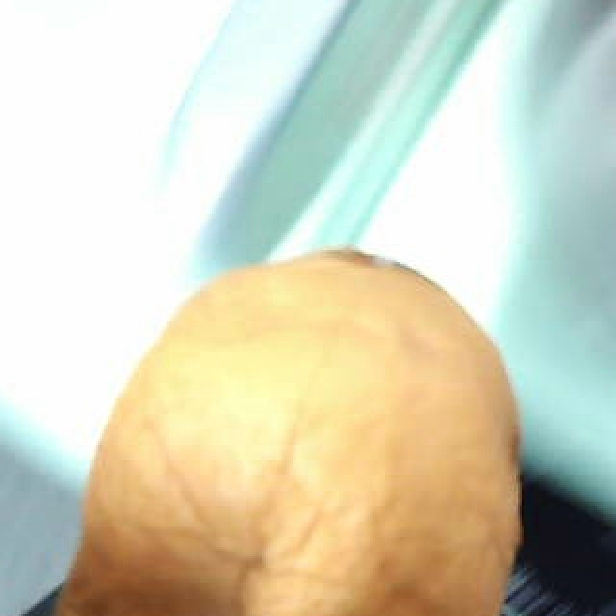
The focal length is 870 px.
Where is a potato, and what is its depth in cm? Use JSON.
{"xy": [289, 572], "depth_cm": 7.8}
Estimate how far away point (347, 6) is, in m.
0.190
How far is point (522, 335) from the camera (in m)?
0.228
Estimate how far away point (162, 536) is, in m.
0.081
